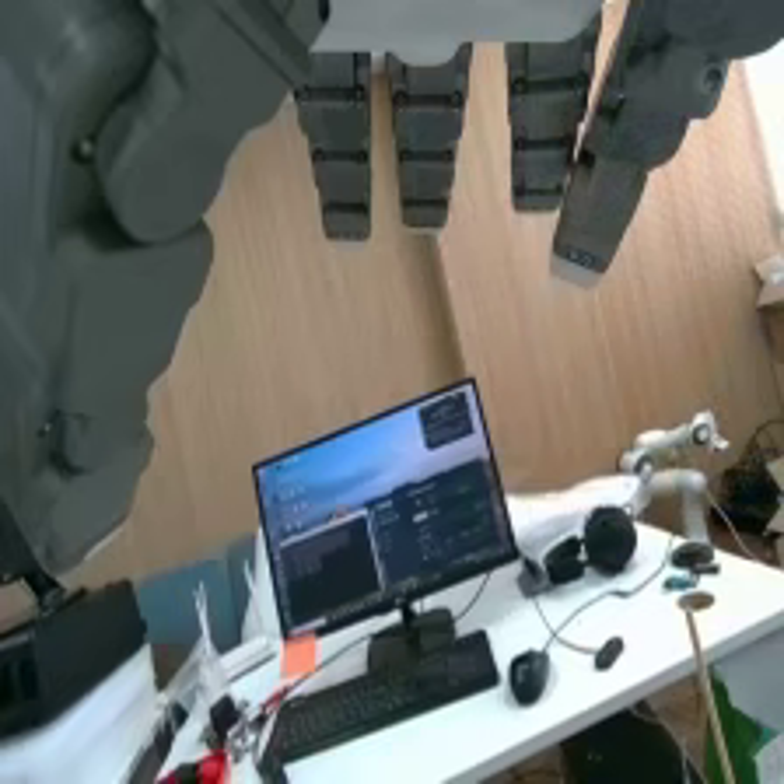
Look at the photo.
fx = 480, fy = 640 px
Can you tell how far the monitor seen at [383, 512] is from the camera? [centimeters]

107.9 centimeters

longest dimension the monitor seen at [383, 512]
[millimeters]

527 millimeters

